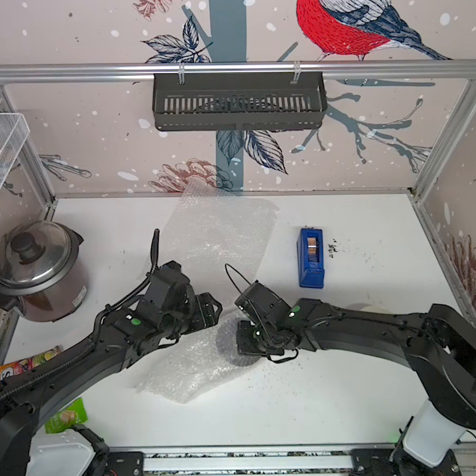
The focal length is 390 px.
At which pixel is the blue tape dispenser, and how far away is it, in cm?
(309, 245), 101.9 cm
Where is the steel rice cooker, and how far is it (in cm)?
(35, 269), 87.0 cm
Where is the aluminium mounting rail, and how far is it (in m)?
(196, 474), 0.761 m
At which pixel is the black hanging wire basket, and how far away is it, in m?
(200, 104), 1.083 m
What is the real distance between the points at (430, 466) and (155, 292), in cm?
52.0
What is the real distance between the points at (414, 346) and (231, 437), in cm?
47.7
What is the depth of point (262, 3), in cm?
86.9
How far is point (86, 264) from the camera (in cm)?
107.0
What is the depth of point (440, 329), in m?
0.519
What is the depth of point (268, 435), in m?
0.803
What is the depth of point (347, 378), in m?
0.869
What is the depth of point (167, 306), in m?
0.667
